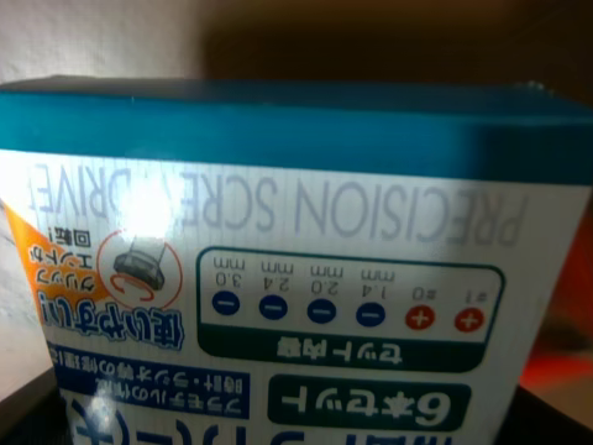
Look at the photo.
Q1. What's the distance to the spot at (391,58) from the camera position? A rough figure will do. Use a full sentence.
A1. Along the camera's viewing axis, the spot at (391,58) is 10 centimeters out.

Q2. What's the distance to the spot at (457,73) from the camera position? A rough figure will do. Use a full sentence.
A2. The camera sees the spot at (457,73) at a depth of 10 centimeters.

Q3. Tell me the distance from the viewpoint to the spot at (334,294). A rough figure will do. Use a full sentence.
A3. In this image, the depth of the spot at (334,294) is roughly 5 centimeters.

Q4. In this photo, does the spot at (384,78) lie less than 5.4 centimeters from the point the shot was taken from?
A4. no

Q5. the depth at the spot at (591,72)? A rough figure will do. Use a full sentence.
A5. As far as I can tell, the spot at (591,72) is 10 centimeters from the camera.

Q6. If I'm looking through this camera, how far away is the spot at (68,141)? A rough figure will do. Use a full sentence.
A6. The spot at (68,141) is at a depth of 5 centimeters.

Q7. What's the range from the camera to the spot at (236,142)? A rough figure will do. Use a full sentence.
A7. Measured from the camera, the spot at (236,142) is 5 centimeters away.

